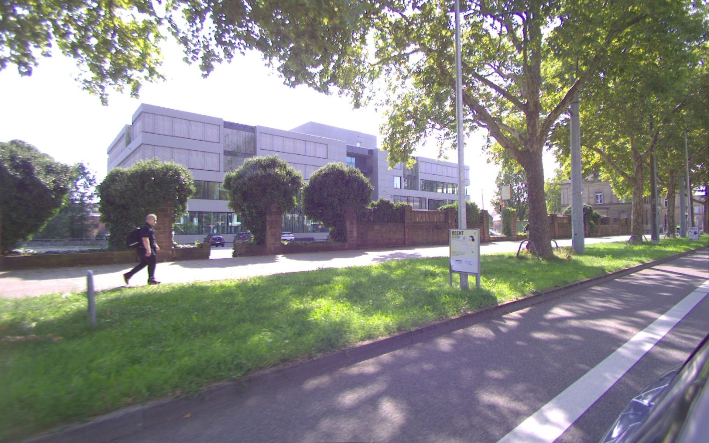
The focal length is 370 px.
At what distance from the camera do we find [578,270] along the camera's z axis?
31.9 feet

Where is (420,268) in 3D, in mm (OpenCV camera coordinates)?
(1899, 1314, 9793)

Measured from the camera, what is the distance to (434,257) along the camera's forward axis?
1363 centimetres

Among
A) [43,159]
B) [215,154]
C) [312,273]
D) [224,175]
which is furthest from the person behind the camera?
[215,154]

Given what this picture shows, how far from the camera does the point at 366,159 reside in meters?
71.9

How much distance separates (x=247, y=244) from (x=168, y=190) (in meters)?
3.82

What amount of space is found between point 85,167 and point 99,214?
49038 mm

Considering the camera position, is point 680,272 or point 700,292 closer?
point 700,292

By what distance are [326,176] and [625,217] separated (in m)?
55.6

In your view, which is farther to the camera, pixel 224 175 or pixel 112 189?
pixel 224 175

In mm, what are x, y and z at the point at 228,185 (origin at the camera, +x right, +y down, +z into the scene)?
(-5710, -1453, 17300)

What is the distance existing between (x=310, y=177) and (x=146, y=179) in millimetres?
8121

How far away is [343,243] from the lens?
19272 mm

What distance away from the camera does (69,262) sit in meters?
11.9

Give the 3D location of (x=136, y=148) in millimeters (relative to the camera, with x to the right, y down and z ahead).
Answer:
(-27056, -8333, 46407)

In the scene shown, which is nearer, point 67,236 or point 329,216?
point 329,216

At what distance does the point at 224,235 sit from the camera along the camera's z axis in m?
50.8

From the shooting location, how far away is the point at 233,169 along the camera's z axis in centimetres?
1749

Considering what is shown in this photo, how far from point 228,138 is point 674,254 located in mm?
48907

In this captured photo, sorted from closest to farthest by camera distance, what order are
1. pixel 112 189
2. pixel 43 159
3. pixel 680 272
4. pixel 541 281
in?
pixel 541 281
pixel 680 272
pixel 43 159
pixel 112 189

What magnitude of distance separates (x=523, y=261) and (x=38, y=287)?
13.4 m

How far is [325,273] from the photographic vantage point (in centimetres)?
937

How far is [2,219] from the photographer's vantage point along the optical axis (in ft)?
36.0
